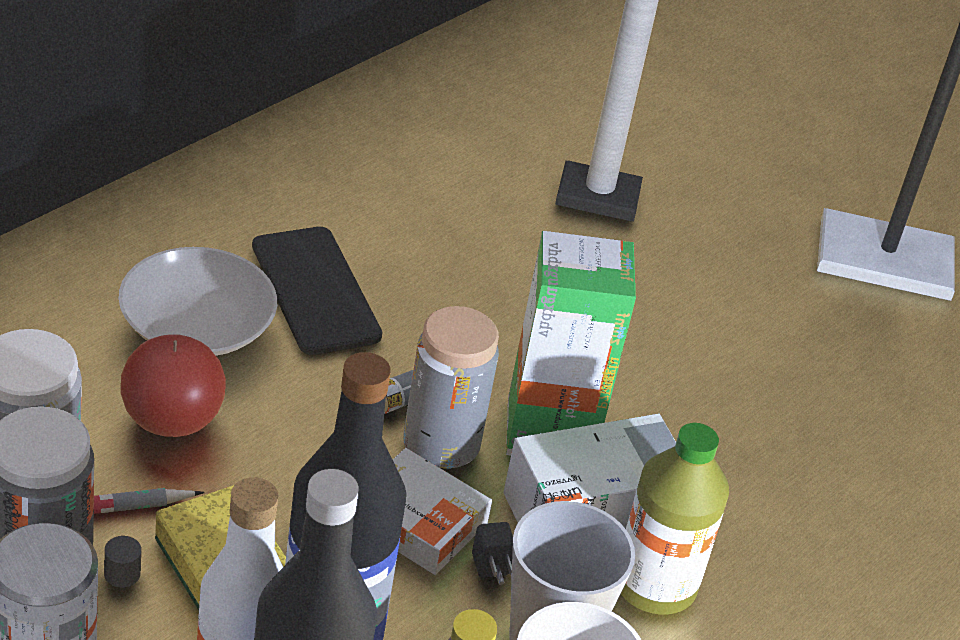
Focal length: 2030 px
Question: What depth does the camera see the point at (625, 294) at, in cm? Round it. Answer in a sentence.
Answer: The camera is separated from the point at (625, 294) by 155 centimetres.

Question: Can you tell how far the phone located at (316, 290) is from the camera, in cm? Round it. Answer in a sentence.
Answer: The z-distance from the camera to the phone located at (316, 290) is 178 centimetres.

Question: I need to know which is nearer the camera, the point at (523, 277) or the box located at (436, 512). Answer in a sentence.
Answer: Comparing how far the point at (523, 277) and the box located at (436, 512) are from the camera, the nearer is the box located at (436, 512).

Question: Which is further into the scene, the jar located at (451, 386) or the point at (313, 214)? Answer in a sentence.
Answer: Ranking the jar located at (451, 386) and the point at (313, 214) by depth, the farther comes out as the point at (313, 214).

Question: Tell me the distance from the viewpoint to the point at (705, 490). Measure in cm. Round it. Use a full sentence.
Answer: The distance from the camera to the point at (705, 490) comes out to 149 centimetres.

